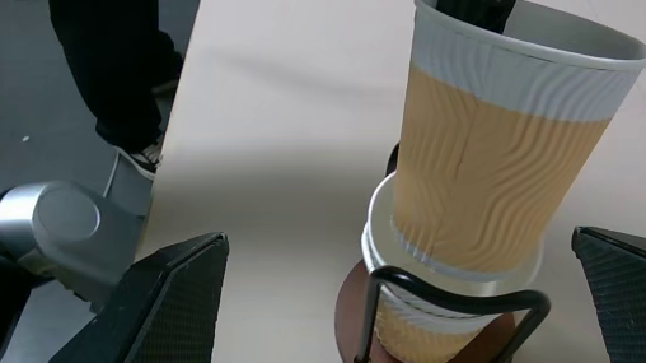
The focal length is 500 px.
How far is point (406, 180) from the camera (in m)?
0.191
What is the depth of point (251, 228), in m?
0.345
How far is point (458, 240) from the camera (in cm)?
18.3
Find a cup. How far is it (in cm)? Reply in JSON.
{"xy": [508, 112], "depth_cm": 14.5}
